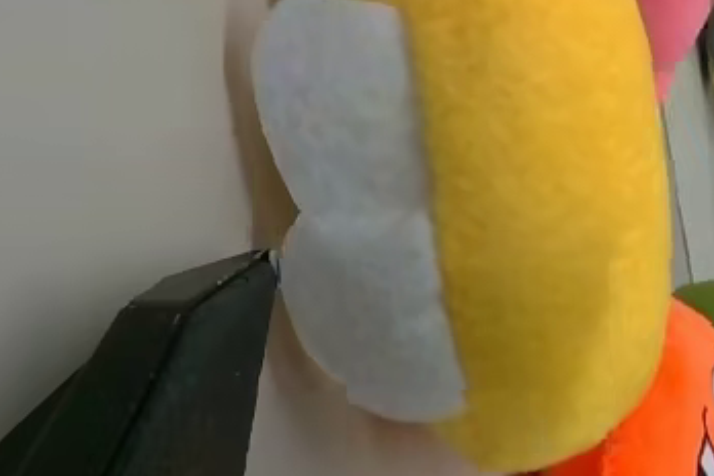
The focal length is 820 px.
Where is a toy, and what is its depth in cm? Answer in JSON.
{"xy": [462, 122], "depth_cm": 10.8}
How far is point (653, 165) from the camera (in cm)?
12.4
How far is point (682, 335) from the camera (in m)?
0.20
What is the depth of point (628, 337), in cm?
12.5
